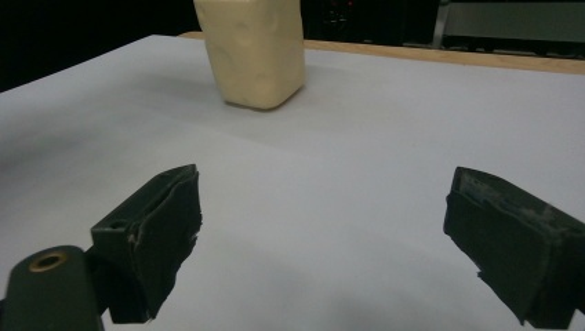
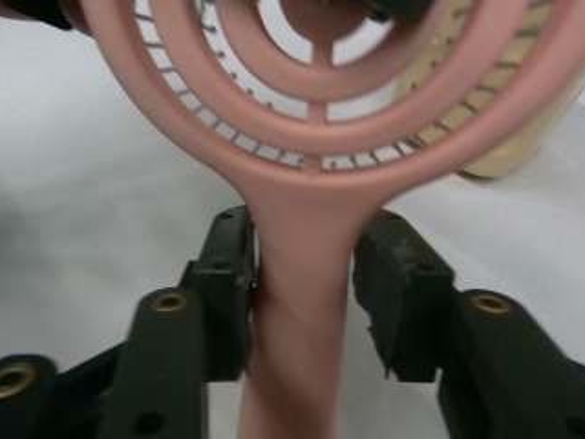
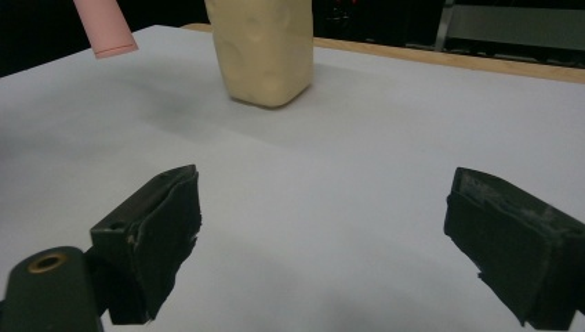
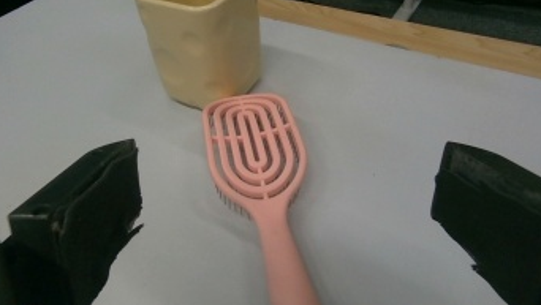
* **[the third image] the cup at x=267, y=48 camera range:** 10.5 inches.
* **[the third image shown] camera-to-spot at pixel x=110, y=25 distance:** 8.6 inches.
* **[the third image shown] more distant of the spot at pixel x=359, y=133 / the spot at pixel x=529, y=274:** The spot at pixel x=359, y=133.
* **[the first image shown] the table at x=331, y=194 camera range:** 8.6 inches.
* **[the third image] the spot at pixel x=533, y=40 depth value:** 51.9 inches.
